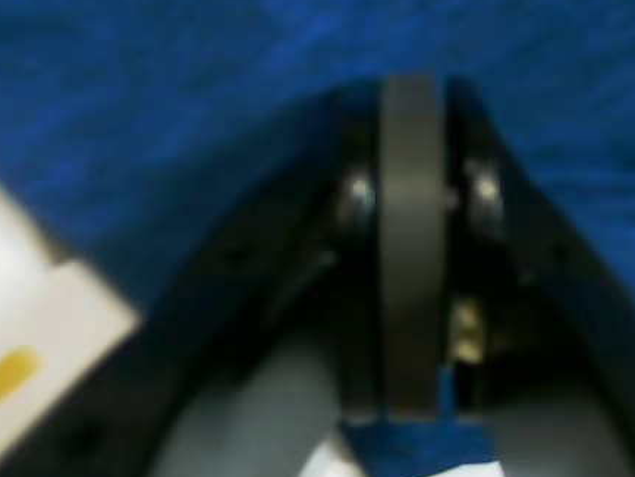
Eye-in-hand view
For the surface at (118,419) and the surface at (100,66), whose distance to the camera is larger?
the surface at (100,66)
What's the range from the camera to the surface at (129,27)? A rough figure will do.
roughly 128 mm
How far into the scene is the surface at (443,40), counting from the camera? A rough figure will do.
roughly 130 mm
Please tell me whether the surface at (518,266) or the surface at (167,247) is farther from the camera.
the surface at (167,247)
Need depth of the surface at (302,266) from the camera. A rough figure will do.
roughly 88 mm
